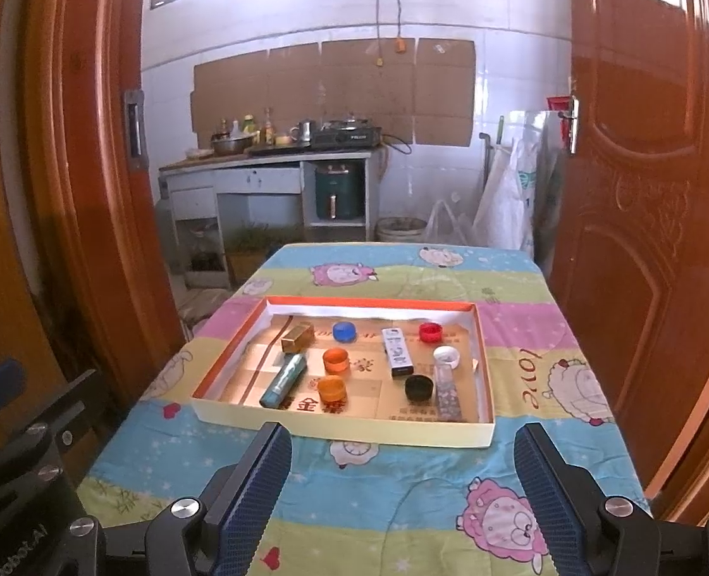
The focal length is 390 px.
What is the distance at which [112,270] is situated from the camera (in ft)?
1.277

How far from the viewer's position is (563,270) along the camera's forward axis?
3.608 ft

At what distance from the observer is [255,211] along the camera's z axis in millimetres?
2277

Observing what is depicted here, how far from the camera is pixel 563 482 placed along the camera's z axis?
7.4 centimetres

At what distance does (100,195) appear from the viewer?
1.172 feet

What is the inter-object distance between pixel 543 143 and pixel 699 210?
5.817 ft

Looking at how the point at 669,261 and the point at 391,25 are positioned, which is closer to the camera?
the point at 669,261

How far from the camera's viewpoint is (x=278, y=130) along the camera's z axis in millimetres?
2268

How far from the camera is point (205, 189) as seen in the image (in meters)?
1.980

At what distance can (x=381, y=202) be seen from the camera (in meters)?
2.265

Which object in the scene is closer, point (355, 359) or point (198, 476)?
point (198, 476)

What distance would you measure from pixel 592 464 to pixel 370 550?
0.705 feet

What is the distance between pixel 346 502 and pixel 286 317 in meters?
0.319

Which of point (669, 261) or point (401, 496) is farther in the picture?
point (669, 261)

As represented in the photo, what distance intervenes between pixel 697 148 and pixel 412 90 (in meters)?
1.865

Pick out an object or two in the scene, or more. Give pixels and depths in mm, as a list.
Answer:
- black cap [418,388]: 388 mm
- white box [397,352]: 439 mm
- shallow cardboard tray [349,430]: 338 mm
- colourful cartoon cloth [389,538]: 249 mm
- teal tube [283,378]: 414 mm
- blue cap [345,330]: 496 mm

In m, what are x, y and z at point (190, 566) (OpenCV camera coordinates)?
(-0.033, 0.050, 0.055)

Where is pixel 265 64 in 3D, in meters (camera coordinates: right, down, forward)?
(-0.589, -1.393, 2.117)
